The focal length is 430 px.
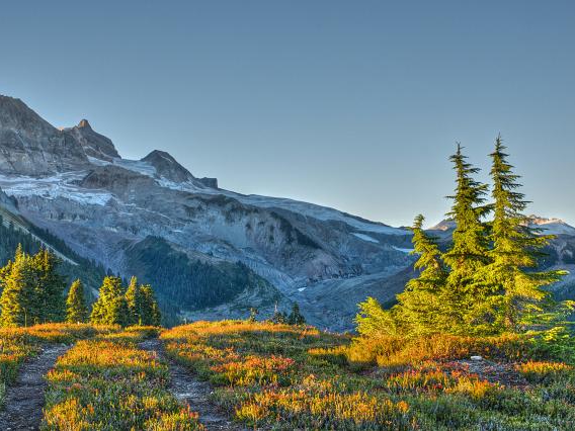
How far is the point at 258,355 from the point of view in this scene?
15474 millimetres

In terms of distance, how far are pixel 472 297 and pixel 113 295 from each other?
159 ft

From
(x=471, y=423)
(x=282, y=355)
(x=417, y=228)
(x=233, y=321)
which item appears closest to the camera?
(x=471, y=423)

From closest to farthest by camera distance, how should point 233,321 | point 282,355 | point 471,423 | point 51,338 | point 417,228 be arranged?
point 471,423 < point 282,355 < point 51,338 < point 417,228 < point 233,321

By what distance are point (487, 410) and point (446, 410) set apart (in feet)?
3.20

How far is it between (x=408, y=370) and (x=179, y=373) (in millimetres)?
6958

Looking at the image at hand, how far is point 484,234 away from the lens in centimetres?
2152

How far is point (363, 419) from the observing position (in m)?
7.65

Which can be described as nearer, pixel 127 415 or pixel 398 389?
pixel 127 415

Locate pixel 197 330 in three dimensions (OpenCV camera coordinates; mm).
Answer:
(-5084, 6513, 24070)

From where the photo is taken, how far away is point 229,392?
32.4 feet

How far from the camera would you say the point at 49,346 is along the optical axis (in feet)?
60.6

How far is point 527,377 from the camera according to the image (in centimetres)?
1101

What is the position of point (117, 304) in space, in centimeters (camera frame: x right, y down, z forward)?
(-2196, 1148, 5468)

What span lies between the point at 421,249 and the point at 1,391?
1964cm

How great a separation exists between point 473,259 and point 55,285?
45396 mm

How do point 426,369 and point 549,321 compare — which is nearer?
point 426,369

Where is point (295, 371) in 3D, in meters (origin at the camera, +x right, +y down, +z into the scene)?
(0.22, 4.61, 12.61)

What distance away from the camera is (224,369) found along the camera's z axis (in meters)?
12.7

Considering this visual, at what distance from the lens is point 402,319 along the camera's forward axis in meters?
24.3

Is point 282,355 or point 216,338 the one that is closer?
point 282,355

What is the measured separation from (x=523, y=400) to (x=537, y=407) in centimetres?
39

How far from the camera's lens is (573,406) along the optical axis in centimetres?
874
